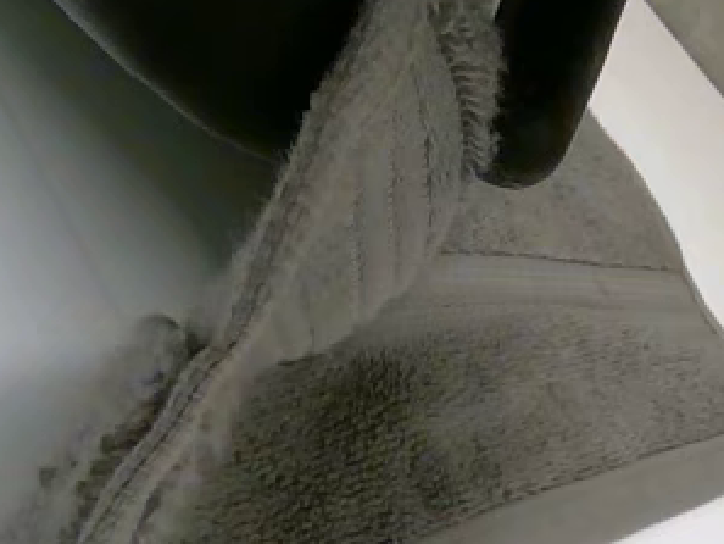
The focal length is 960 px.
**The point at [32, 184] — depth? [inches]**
9.5 inches from the camera.

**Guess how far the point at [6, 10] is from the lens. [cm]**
It's about 26.9 centimetres away.

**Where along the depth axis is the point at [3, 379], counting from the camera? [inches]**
Roughly 8.2 inches.

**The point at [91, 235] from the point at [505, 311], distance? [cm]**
About 12.8 centimetres apart.

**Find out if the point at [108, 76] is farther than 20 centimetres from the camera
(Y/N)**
Y

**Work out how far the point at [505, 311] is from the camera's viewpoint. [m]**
I'd say 0.303 metres.

